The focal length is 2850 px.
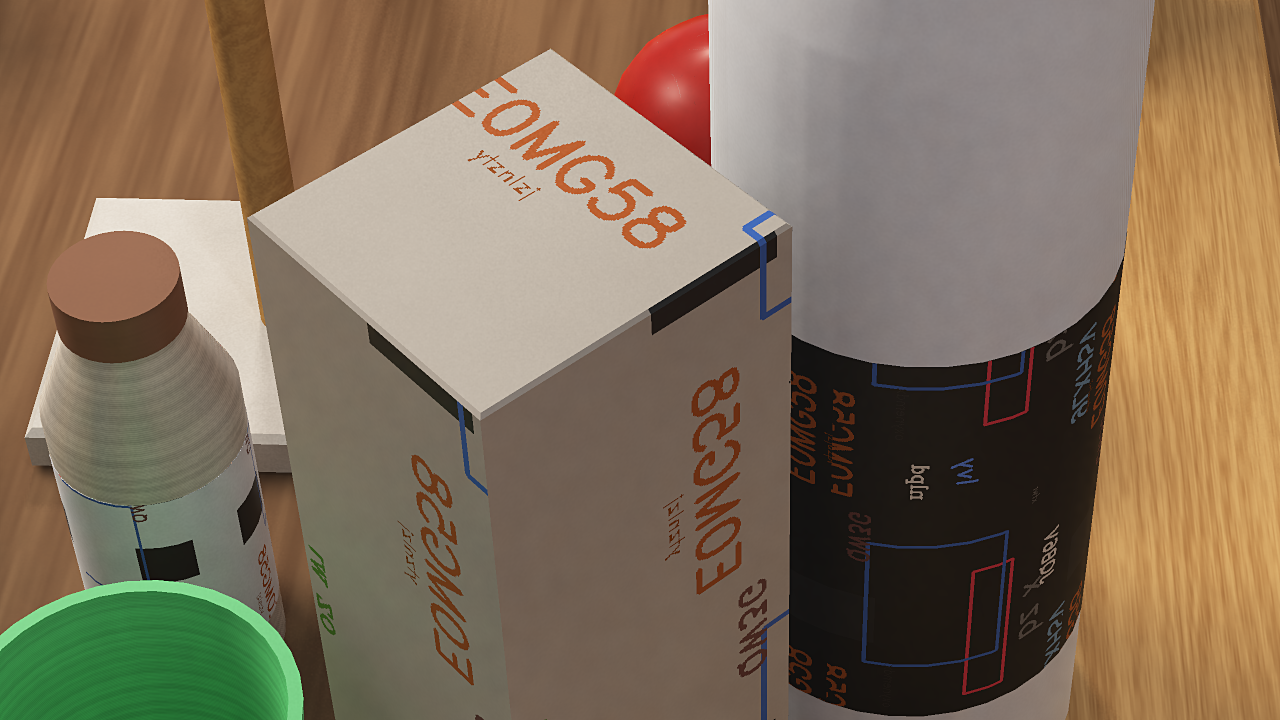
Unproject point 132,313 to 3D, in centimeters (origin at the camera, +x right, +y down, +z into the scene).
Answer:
(-11.3, -1.0, 63.5)

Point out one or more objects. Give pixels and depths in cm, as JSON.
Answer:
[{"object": "bottle", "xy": [151, 430], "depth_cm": 65.2}]

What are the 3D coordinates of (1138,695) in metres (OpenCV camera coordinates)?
(0.125, 0.084, 0.711)

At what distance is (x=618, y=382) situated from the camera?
20.02 inches

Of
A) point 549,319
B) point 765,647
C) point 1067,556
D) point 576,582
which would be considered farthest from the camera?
point 1067,556

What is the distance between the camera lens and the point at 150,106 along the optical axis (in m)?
0.88

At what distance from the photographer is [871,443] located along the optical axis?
594mm

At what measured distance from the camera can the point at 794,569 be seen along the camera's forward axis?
0.64m

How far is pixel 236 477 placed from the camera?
0.68 m

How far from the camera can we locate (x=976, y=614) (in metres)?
0.64

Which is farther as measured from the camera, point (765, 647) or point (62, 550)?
point (62, 550)

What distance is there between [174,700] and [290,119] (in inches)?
11.62

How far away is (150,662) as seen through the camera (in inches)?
24.17

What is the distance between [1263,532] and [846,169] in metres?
0.25

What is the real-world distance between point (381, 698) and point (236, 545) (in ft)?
0.33

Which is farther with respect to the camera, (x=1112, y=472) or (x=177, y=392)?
(x=1112, y=472)

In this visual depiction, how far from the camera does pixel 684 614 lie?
0.57 meters

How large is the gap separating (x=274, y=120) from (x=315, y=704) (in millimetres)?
151
